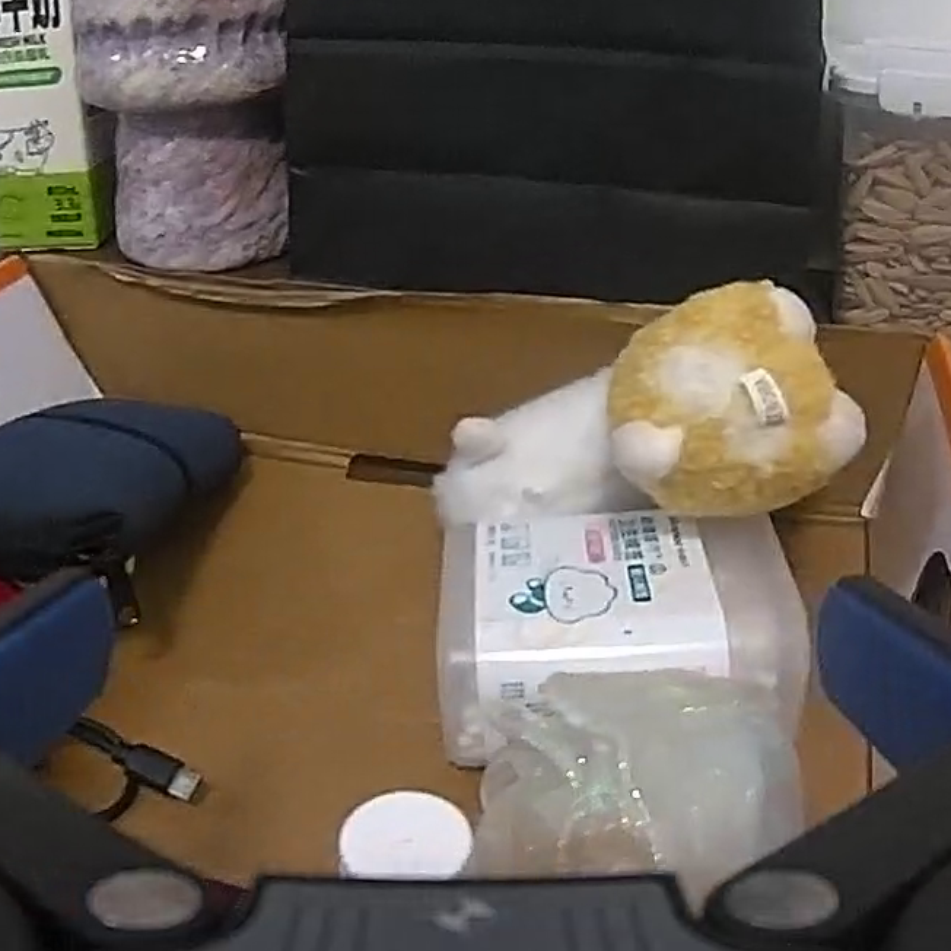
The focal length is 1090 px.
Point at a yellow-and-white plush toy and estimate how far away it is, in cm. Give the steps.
Location: (728, 407)
Opposite edges: (615, 466), (821, 358)
Span in pixels = √((821 - 615)² + (466 - 358)²) = 233 px
Physical span ≈ 5.4 cm
Depth = focal length · physical span / span in pixels = 1090 · 5.4 / 233 = 25.3 cm
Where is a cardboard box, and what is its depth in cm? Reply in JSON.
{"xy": [274, 658], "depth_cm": 29.2}
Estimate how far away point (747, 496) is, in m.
0.24
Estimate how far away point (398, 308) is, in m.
0.36
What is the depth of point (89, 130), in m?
0.61
